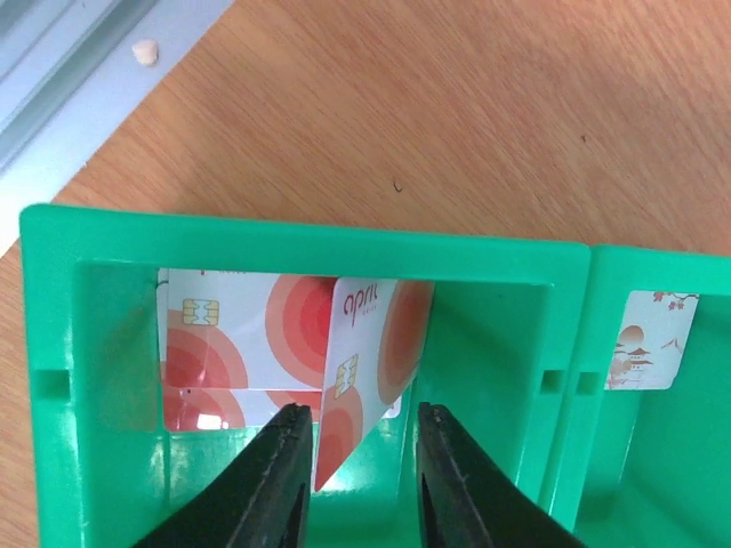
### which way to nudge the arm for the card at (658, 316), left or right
Right, judging by the image.

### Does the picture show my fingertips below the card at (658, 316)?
Yes.

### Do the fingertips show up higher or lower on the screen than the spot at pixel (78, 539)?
In the image, the fingertips appear higher than the spot at pixel (78, 539).

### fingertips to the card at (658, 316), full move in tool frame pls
Go 4.9in right, 1.1in down and 3.6in forward.

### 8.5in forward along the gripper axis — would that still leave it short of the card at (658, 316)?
no

